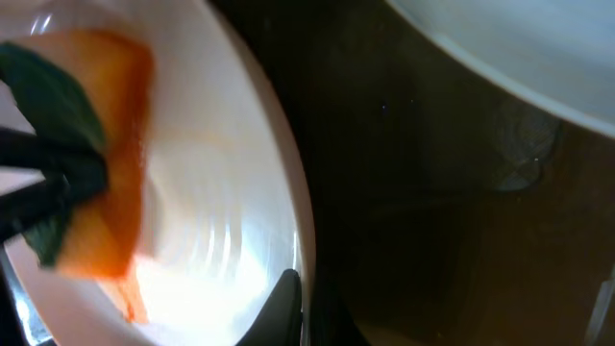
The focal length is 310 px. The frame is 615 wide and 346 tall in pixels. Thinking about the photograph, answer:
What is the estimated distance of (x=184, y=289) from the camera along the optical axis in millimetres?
134

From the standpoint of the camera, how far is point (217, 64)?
101 mm

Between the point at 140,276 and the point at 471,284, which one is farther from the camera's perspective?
the point at 140,276

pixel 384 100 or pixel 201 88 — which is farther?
pixel 201 88

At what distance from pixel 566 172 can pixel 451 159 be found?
2.2 centimetres

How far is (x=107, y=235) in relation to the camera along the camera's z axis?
0.13 m

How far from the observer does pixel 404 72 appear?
2.99 inches

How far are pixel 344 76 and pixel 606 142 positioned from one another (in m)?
0.06

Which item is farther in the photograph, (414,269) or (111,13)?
(111,13)

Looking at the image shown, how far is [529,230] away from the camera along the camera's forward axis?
7.1 cm

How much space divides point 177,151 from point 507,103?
10.6cm

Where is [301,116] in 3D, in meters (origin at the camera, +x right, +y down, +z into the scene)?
(-0.001, -0.016, 0.093)

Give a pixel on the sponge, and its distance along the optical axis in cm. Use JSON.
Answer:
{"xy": [125, 183], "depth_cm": 13.0}

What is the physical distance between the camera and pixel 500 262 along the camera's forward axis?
75 mm

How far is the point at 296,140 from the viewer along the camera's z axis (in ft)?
0.31

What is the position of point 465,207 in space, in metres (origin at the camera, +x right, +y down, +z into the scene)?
(0.040, 0.009, 0.076)

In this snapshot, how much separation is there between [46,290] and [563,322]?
0.23 metres

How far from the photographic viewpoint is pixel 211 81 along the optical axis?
0.10 m
